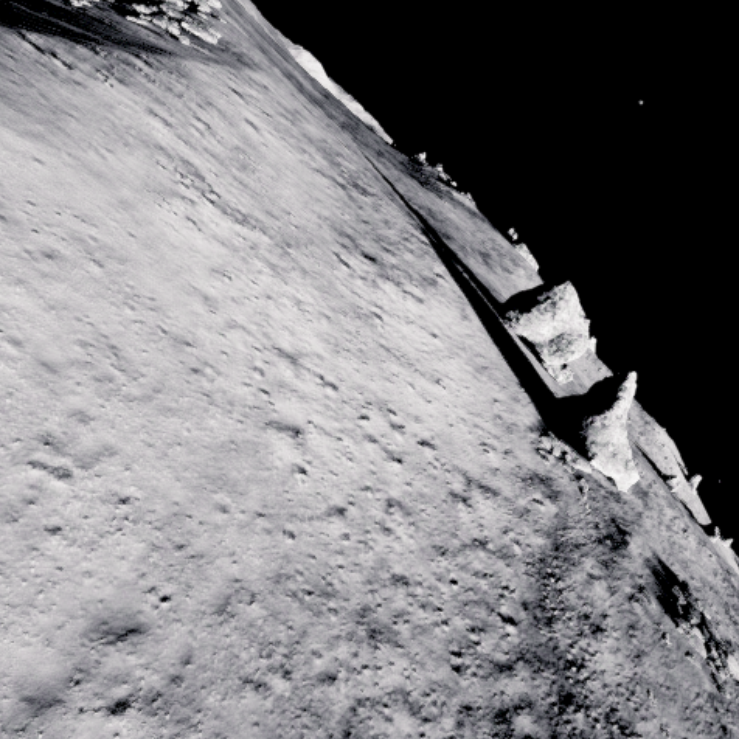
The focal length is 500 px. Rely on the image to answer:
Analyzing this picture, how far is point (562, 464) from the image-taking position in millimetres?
31952

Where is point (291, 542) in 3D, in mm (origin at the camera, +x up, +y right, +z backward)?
(-4535, -2113, -13491)

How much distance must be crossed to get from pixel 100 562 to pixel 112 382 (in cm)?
396

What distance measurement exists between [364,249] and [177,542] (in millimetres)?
21605

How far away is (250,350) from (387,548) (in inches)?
308

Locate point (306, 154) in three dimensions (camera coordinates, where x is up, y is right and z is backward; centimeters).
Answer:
(1364, -399, -3016)

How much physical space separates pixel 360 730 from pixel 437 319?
76.4ft

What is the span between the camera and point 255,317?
17.2 m

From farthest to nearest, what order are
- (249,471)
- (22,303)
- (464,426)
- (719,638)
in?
1. (719,638)
2. (464,426)
3. (249,471)
4. (22,303)

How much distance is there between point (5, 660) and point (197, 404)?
22.5 ft

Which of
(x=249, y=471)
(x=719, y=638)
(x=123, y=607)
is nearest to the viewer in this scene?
(x=123, y=607)

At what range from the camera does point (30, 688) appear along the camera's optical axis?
733 cm

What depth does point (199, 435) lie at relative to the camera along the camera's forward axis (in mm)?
12725

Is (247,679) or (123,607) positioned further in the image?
(247,679)

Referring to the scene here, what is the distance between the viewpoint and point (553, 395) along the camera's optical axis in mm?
41057

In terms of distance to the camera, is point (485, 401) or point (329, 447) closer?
point (329, 447)

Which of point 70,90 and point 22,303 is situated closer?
point 22,303

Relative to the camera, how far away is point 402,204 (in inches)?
2012

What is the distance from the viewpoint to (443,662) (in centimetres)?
1577

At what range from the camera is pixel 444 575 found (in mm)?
18267

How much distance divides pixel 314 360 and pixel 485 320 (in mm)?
24136

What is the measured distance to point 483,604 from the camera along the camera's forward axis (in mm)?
18905

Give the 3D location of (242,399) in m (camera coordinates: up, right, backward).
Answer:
(-0.87, -3.82, -14.81)
